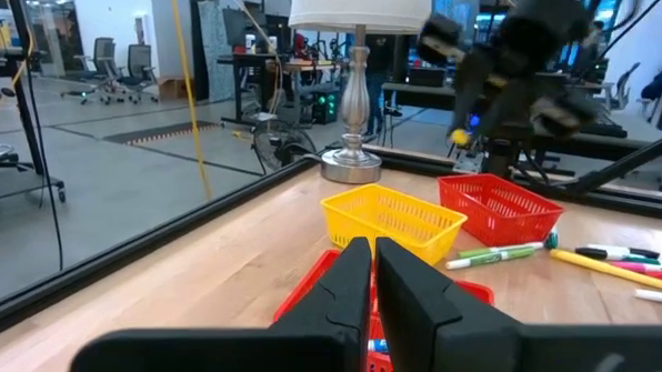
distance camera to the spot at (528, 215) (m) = 0.5
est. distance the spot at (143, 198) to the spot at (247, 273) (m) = 2.4
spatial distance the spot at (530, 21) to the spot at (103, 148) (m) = 4.0
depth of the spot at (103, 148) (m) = 3.5
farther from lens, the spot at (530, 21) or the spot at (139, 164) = spot at (139, 164)
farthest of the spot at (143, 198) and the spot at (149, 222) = spot at (143, 198)
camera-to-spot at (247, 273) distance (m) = 0.4
